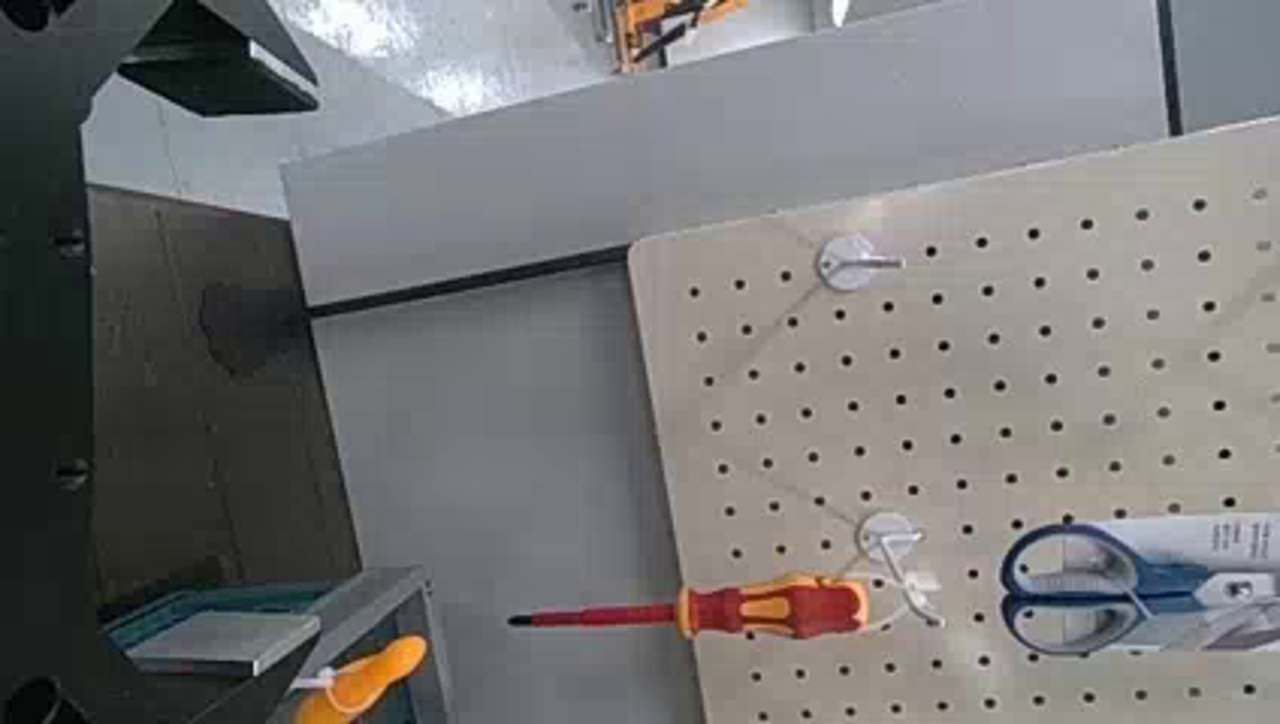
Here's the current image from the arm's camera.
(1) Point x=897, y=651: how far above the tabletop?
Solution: about 1.1 inches
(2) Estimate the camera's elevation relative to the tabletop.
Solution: about 17.6 inches
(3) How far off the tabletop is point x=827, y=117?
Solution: about 0.0 inches
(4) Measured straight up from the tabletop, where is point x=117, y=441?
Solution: about 6.3 inches
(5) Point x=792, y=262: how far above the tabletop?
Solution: about 1.1 inches
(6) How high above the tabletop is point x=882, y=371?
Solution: about 1.1 inches
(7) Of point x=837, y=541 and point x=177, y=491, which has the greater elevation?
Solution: point x=177, y=491
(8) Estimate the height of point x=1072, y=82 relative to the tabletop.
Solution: about 0.0 inches
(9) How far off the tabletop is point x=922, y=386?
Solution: about 1.1 inches
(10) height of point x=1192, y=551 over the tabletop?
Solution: about 4.4 inches
